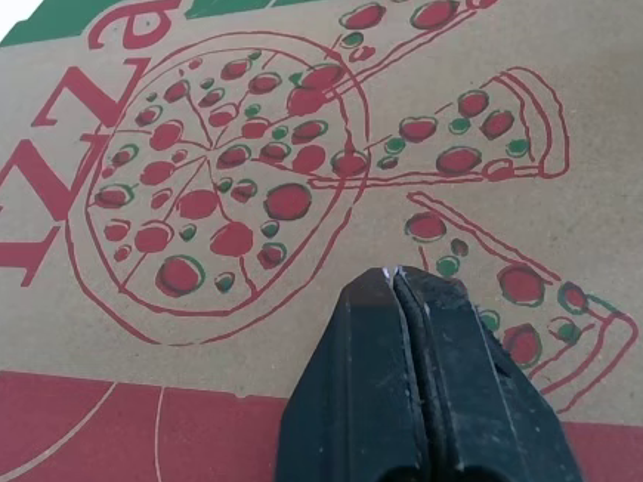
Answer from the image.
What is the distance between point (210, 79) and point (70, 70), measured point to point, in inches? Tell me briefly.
Point (210, 79) and point (70, 70) sit about 2.1 inches from each other.
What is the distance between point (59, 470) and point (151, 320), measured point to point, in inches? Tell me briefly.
Point (59, 470) and point (151, 320) sit about 1.2 inches from each other.
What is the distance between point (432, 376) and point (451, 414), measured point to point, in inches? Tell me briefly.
Point (432, 376) and point (451, 414) sit about 0.3 inches from each other.
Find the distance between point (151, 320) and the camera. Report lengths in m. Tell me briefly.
Along the camera's viewing axis, point (151, 320) is 0.117 metres out.
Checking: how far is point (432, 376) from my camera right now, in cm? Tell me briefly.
The z-distance from the camera to point (432, 376) is 6.9 centimetres.
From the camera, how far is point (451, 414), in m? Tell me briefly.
Point (451, 414) sits 0.062 metres from the camera.
